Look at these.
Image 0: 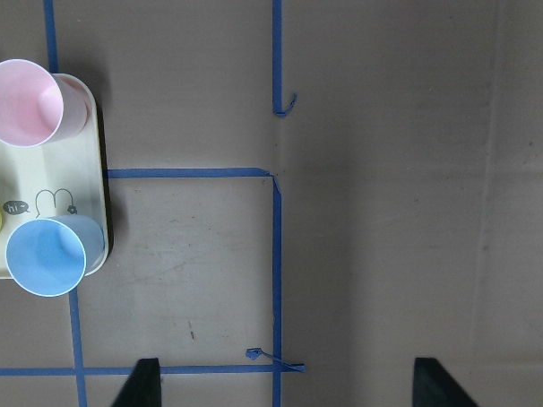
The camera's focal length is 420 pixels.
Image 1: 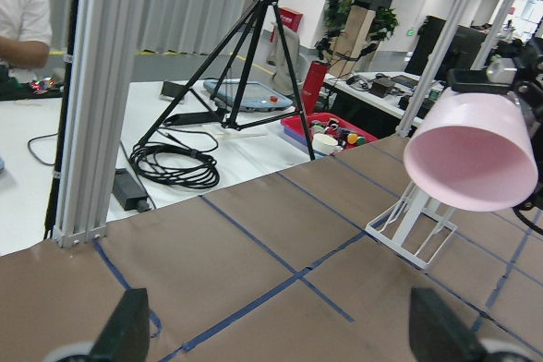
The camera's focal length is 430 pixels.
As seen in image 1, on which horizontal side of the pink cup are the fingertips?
left
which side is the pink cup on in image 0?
left
